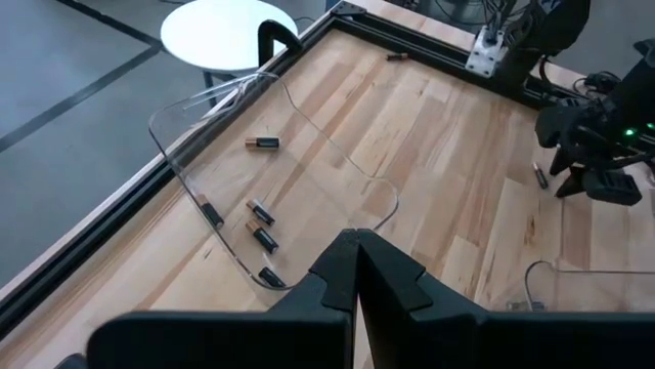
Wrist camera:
Given 200 mm, is the battery at (540, 176) nearer the camera than that? (yes/no)
=> no
If I'm looking through this camera, how far away is the spot at (462, 99), in millimetres? Roughly is fine. Leave out the unit.
=> 611
For this image, determine the depth of the spot at (550, 265). (Unit: millimetres) Roughly is fine. Leave out the unit.
=> 429
Checking: how far is the spot at (110, 176) from the battery at (540, 176), in millimetres? Roughly is fine. Leave out the unit.
=> 1646
In this image, is the spot at (613, 297) over 290 mm away from the camera? (yes/no)
=> yes
What distance separates the spot at (110, 176) from the camera, in millimetres? Roughly is fine. Leave out the unit.
=> 1489
Estimate the distance from the camera to the spot at (555, 176). (Unit: millimetres) Roughly is fine. Leave out the unit.
=> 523
Please report the distance between the lens and the spot at (108, 40). (Unit: millimetres) Roughly is fine. Leave out the unit.
=> 2062
